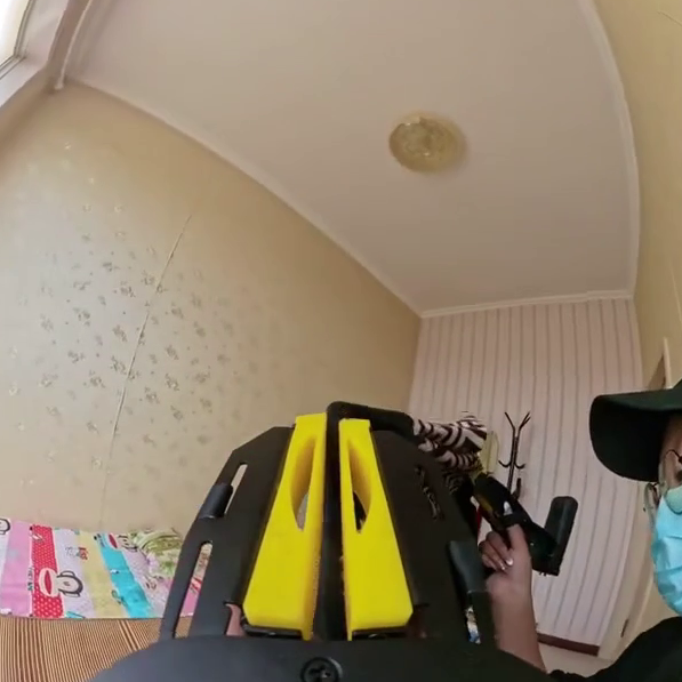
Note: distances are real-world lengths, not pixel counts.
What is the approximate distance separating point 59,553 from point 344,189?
2.64m

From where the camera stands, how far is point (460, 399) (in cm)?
289.7

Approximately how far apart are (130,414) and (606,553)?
11.230 feet

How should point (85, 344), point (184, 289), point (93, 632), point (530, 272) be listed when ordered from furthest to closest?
point (530, 272) → point (184, 289) → point (85, 344) → point (93, 632)

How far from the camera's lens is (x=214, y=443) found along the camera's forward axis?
1809mm

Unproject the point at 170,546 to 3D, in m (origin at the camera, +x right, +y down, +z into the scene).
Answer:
(-0.877, 0.986, 1.255)

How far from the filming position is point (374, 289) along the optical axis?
3.02 meters

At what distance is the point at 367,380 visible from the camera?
9.300 ft

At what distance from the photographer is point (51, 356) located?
125.8cm

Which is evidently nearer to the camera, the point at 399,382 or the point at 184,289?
the point at 184,289

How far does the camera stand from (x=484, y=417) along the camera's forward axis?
2.61 metres

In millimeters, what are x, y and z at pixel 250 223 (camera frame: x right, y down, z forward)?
(-617, -846, 2196)

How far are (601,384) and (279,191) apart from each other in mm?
2900

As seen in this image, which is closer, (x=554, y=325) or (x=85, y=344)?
(x=85, y=344)

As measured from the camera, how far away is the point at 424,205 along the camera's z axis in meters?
2.14

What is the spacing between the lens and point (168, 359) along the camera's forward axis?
1704 millimetres

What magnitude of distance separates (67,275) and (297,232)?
161.5cm

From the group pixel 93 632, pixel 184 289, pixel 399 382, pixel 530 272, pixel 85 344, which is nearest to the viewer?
pixel 93 632

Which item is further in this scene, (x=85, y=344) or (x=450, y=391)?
(x=450, y=391)

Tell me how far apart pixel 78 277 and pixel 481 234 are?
8.371ft

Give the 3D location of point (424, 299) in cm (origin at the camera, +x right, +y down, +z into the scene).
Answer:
(83.3, -43.3, 323.7)

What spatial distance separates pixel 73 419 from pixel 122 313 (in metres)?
0.62

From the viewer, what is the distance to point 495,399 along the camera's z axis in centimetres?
267.7
